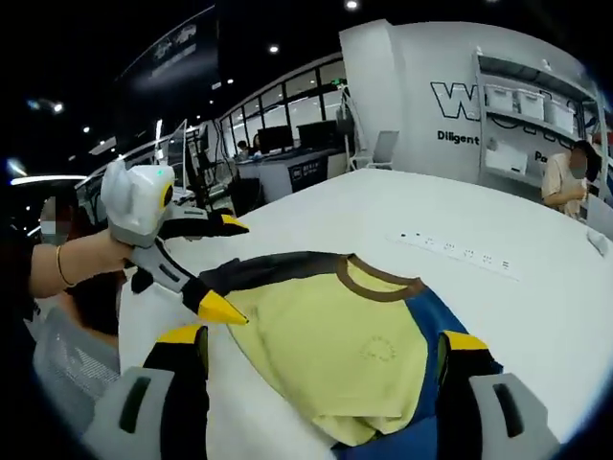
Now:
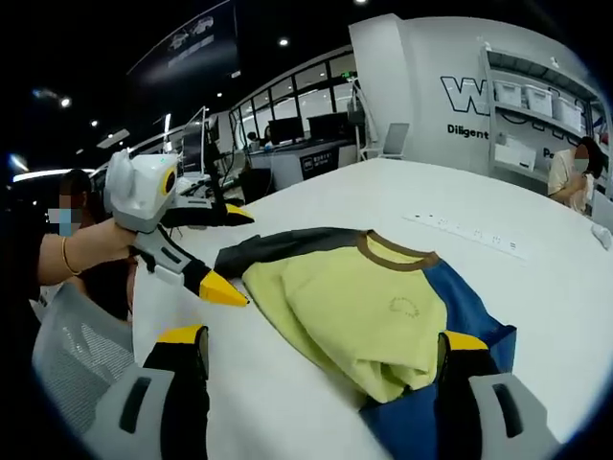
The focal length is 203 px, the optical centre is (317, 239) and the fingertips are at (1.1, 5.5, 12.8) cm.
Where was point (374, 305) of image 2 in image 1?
[348, 346]
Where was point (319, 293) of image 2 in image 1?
[293, 329]
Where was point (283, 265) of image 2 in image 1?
[259, 294]
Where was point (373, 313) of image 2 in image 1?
[346, 356]
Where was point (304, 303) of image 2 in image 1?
[277, 340]
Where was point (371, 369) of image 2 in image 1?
[336, 421]
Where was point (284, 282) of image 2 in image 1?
[260, 314]
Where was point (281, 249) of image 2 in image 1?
[258, 275]
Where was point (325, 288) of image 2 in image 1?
[300, 323]
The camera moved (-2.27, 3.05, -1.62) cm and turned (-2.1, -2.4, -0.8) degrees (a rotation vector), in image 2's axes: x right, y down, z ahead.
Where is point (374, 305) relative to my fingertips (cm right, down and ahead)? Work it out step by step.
Match in image 1: (348, 346)
Lens distortion: too large to triangulate
Depth ≈ 19.1 cm
Right of the camera ≈ 5.7 cm
Down from the camera ≈ 6.6 cm
Offset = (right, down, depth) − fingertips = (5.7, 6.6, 19.1) − (1.1, 5.5, 12.8) = (4.6, 1.1, 6.3) cm
Between the fingers? no
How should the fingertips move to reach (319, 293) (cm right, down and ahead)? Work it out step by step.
Match in image 1: (293, 329)
Lens distortion: too large to triangulate
Depth ≈ 22.1 cm
Right of the camera = (x − centre x) × depth ÷ focal length = (319 − 317) × 22.1 ÷ 203 = 0.2 cm
Down from the camera = (y − centre y) × depth ÷ focal length = (293 − 239) × 22.1 ÷ 203 = 5.9 cm
Offset = (right, down, depth) − fingertips = (0.2, 5.9, 22.1) − (1.1, 5.5, 12.8) = (-0.9, 0.4, 9.3) cm
Between the fingers? no
